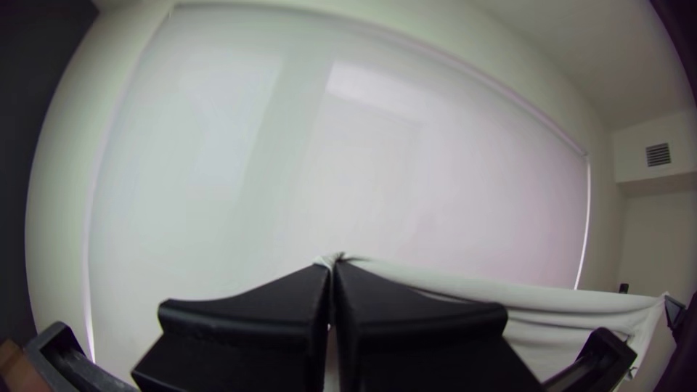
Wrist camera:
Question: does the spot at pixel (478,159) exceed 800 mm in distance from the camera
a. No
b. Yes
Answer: a

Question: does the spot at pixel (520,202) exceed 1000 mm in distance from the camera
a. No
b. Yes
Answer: a

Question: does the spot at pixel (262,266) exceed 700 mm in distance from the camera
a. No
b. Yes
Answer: a

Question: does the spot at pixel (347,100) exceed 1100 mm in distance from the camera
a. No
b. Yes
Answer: a

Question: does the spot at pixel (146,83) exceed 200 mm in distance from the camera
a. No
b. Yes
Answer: b

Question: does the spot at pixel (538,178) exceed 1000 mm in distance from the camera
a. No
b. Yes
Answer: a

